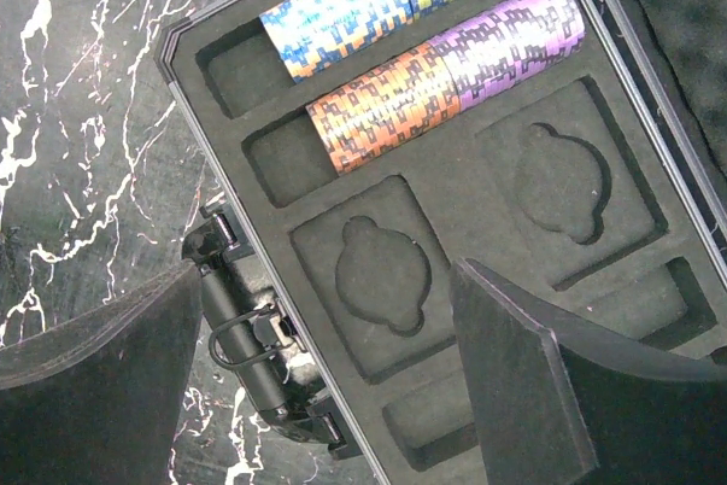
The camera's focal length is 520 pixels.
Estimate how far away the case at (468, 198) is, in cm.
25.9
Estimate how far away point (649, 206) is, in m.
0.270
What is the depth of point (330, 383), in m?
0.270
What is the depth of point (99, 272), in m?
0.328
